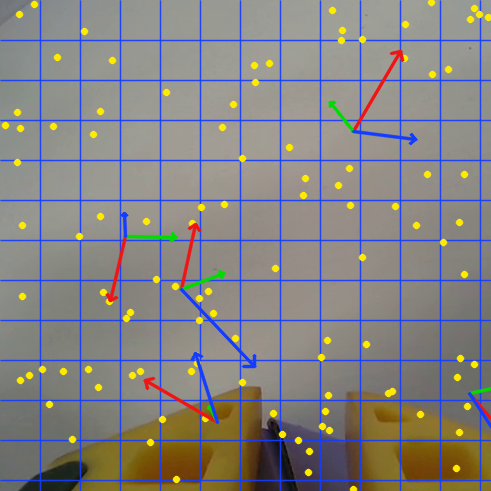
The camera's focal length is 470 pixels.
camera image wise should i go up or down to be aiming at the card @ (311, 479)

Down

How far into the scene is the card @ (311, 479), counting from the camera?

99 millimetres

